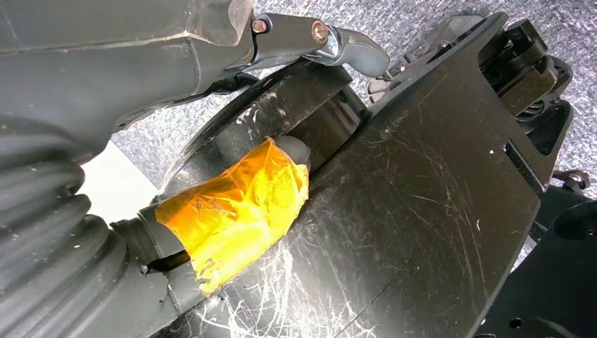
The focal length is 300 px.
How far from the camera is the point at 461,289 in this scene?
13.5 centimetres

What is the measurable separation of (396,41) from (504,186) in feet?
1.770

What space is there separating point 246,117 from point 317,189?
0.040 m

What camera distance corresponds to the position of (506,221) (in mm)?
154

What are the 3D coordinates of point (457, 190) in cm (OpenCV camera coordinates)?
(7.5, 0.9, 14.5)

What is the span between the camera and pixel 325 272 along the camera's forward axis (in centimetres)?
11.9

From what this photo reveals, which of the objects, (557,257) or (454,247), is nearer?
(454,247)

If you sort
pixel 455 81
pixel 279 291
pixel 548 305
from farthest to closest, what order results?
pixel 548 305
pixel 455 81
pixel 279 291

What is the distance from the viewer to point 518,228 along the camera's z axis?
15.7 cm

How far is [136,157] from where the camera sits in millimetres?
1656

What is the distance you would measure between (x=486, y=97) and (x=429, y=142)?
5.8cm

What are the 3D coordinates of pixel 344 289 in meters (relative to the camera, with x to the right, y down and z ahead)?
(0.018, 0.047, 0.120)

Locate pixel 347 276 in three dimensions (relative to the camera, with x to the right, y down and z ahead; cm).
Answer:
(1.9, 4.2, 12.1)

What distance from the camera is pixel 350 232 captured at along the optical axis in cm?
12.2

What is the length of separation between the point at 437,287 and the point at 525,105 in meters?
0.128

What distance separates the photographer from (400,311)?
12.5 cm

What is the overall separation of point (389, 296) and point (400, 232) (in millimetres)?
27

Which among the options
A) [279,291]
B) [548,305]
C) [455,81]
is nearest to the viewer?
[279,291]

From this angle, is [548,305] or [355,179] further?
[548,305]

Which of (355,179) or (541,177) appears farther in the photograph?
(541,177)

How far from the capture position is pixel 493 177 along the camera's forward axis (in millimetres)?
157

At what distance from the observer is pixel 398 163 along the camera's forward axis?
13.5 cm

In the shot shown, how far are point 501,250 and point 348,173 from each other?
0.298ft
